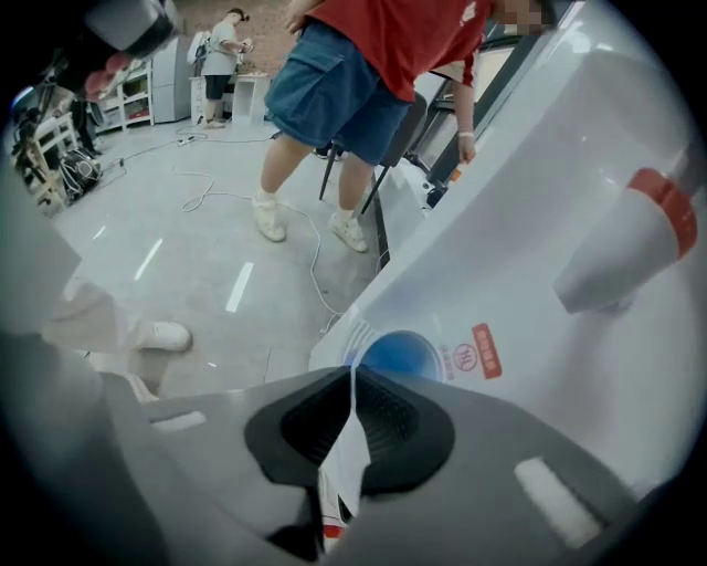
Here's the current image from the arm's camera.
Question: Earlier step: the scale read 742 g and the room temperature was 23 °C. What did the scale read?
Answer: 742 g

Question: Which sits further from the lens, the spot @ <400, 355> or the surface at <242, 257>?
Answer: The surface at <242, 257>

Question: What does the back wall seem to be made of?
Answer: Brick

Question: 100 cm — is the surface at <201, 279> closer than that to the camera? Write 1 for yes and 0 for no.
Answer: 1

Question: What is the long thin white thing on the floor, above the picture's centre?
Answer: A white cable

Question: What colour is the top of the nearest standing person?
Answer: The top is mostly red.

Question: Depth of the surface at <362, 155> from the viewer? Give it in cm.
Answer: About 58.4 cm

